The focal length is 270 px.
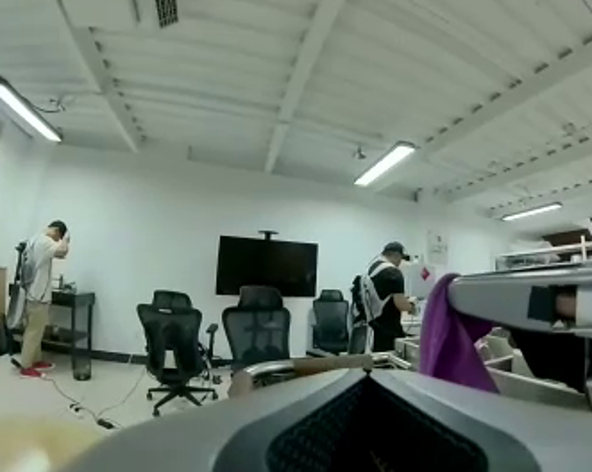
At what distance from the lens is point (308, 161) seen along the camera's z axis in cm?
386.2

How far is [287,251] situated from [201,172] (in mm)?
1685

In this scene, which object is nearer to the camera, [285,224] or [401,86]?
[401,86]

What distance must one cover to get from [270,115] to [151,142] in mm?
2029

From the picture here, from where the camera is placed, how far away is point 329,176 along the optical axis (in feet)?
13.676

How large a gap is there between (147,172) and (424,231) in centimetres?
442.9

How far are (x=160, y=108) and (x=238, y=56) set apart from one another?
4.660 ft

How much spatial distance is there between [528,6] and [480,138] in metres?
1.761

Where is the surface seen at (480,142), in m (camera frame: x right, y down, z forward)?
(2.236, -1.174, 2.678)

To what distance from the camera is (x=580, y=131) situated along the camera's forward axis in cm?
190.6

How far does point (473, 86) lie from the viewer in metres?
1.957

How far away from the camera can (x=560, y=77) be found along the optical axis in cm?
132.3

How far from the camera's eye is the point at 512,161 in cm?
286.5

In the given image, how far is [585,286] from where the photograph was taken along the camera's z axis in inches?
3.22

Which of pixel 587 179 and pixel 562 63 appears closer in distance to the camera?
pixel 562 63

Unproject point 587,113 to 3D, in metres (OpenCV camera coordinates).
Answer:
(3.067, -1.332, 1.632)

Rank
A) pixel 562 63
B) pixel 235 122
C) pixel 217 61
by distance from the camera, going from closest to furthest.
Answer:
pixel 562 63
pixel 217 61
pixel 235 122

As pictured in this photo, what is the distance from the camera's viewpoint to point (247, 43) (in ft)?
6.759

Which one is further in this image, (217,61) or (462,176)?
(462,176)

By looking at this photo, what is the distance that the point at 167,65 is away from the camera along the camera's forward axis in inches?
94.04

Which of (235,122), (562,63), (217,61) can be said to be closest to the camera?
(562,63)

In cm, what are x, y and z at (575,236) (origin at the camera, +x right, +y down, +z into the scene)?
(497.7, 10.9, 321.8)

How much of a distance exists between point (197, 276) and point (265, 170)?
1752mm
